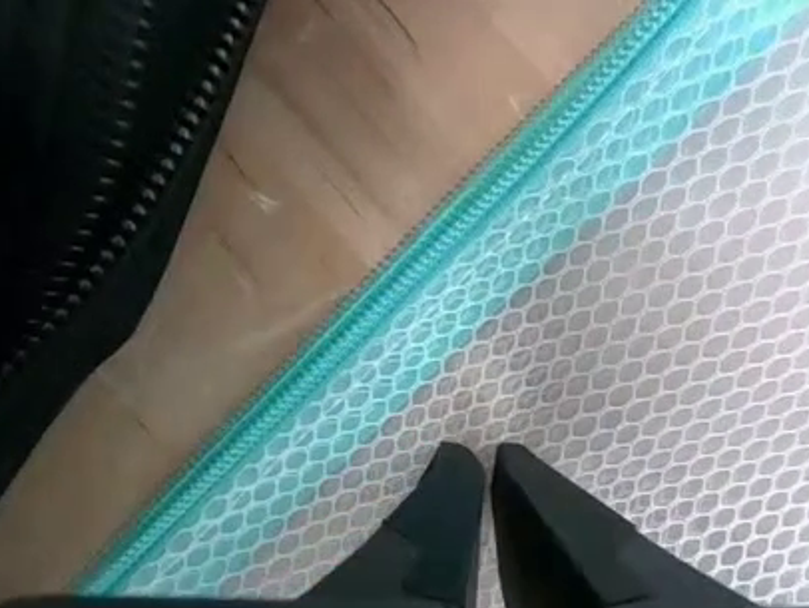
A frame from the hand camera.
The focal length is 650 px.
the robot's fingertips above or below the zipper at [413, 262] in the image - Below.
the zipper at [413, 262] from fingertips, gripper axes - Left: 0.01 m, up: 0.04 m, forward: 0.01 m.
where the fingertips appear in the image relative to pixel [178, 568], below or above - Above.
